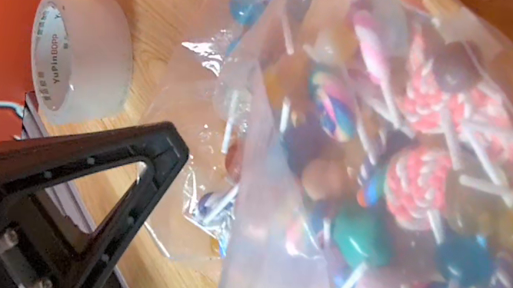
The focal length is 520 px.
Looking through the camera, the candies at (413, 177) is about 15 cm away.
